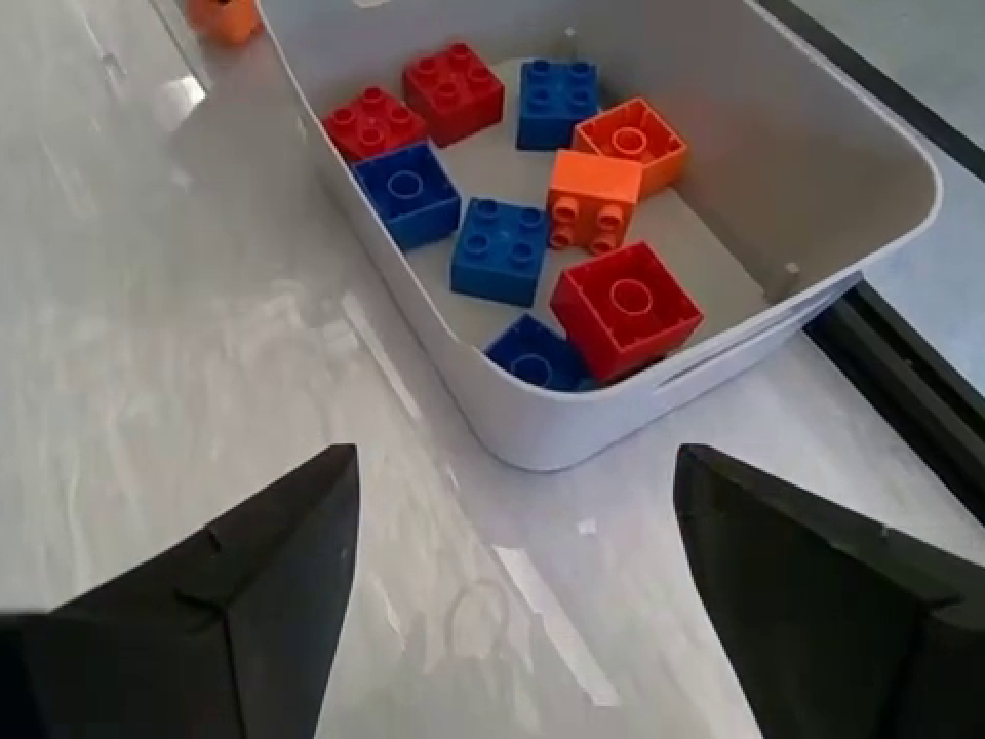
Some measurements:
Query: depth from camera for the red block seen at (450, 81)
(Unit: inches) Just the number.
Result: 10.8
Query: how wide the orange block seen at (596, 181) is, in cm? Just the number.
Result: 3.1
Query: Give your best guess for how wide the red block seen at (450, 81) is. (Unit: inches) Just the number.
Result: 1.4
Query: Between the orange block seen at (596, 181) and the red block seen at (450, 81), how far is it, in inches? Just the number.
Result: 3.2
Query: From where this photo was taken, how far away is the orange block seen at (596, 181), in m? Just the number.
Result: 0.239
